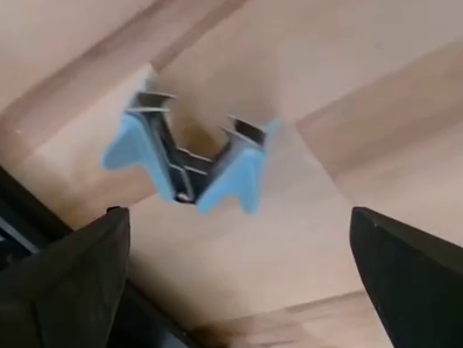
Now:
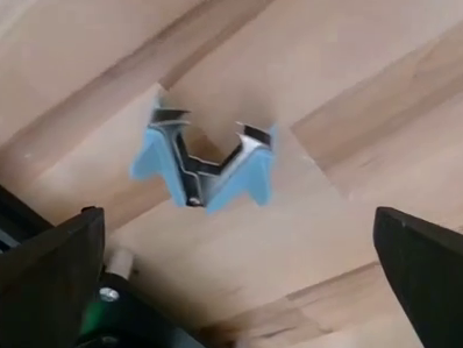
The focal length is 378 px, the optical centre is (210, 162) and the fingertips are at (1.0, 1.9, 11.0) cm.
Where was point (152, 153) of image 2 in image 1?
[130, 141]
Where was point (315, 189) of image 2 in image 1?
[321, 196]
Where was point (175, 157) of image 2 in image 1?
[157, 148]
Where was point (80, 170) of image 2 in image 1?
[71, 151]
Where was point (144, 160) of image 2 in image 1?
[120, 148]
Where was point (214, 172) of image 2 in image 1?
[204, 168]
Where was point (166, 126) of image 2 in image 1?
[146, 113]
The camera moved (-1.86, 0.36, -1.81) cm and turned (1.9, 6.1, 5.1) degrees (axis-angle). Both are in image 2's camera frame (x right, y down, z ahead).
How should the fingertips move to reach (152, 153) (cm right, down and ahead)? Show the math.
Match in image 1: (130, 141)
Lens distortion: small
Without the rotation = (130, 141) rotated by (-1.9, -6.1, -5.1) degrees = (86, 162)
Disparity in x = 86 - 152 = -66 px
Pixels from centre = 86 - 210 = -124 px
Depth = (focal length * move right - pixels from centre * move ahead) / disparity = (378 * (-1.86) - (-124) * (-1.81)) / (-66) = (-703.08 - 224.44) / (-66) = -927.52 / (-66) = 14.1 cm
Right of the camera = (x - centre x) * depth / focal length = (152 - 210) * 14.1 / 378 = -2.2 cm
Down from the camera = (y - centre y) * depth / focal length = (153 - 162) * 14.1 / 378 = -0.3 cm
From the fingertips = (right, down, depth) - fingertips = (-2.2, -0.3, 14.1) - (1.0, 1.9, 11.0) = (-3.2, -2.2, 3.1) cm
Would closing now pinch that exact spot? no
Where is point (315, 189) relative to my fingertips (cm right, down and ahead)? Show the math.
Match in image 1: (321, 196)
Lens distortion: small
Without the rotation = (321, 196) rotated by (-1.9, -6.1, -5.1) degrees = (282, 200)
Disparity in x = 282 - 315 = -33 px
Pixels from centre = 282 - 210 = 72 px
Depth = (focal length * move right - pixels from centre * move ahead) / disparity = (378 * (-1.86) - 72 * (-1.81)) / (-33) = (-703.08 - (-130.32)) / (-33) = -572.76 / (-33) = 17.4 cm
Right of the camera = (x - centre x) * depth / focal length = (315 - 210) * 17.4 / 378 = 4.8 cm
Down from the camera = (y - centre y) * depth / focal length = (189 - 162) * 17.4 / 378 = 1.2 cm
From the fingertips = (right, down, depth) - fingertips = (4.8, 1.2, 17.4) - (1.0, 1.9, 11.0) = (3.8, -0.7, 6.4) cm
Would closing now pinch that exact spot? no
